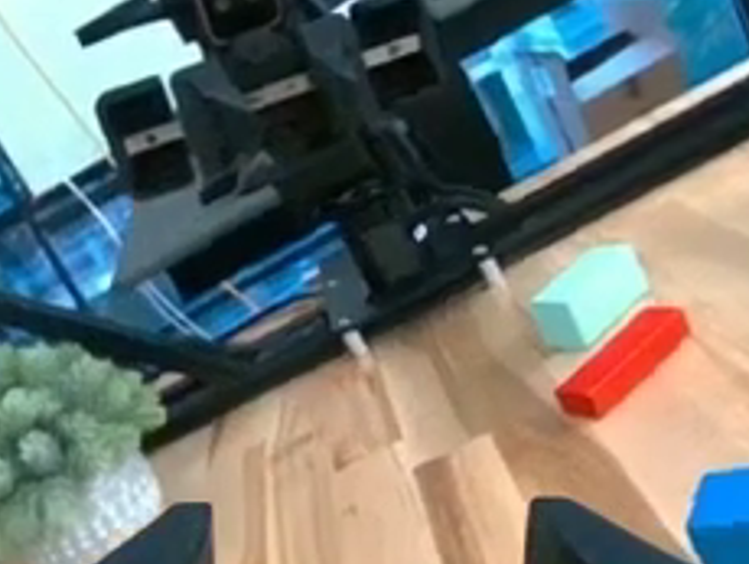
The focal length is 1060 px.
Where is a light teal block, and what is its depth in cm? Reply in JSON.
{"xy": [594, 295], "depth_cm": 56.6}
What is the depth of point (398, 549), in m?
0.491
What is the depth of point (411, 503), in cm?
52.1
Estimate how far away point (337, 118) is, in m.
0.634
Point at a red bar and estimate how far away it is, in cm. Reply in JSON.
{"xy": [630, 356], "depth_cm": 51.2}
